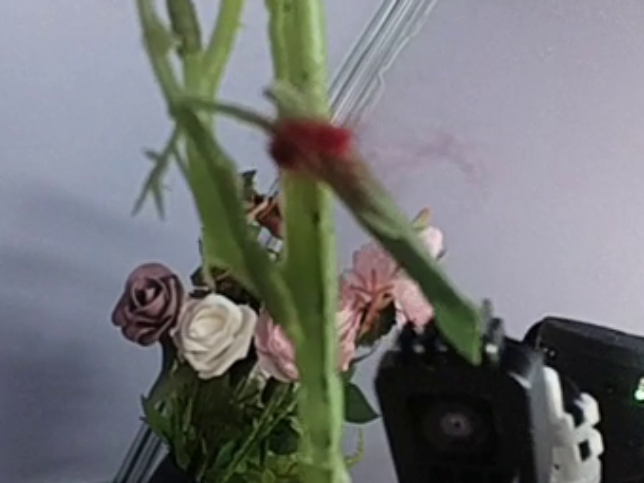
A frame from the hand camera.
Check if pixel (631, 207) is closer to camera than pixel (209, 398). No
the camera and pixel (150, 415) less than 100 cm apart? Yes
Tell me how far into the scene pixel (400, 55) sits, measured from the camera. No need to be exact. Maybe 85 cm.
